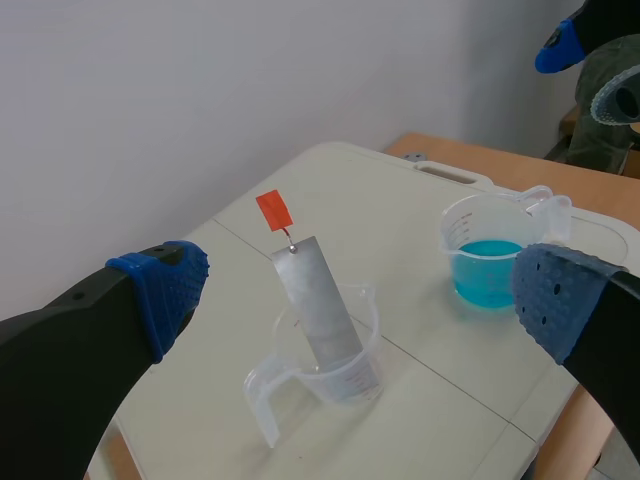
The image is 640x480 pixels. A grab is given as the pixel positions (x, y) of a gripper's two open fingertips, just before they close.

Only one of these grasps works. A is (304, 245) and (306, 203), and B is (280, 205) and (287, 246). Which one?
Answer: B

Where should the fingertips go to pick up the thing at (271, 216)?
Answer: [[252, 229], [308, 212]]

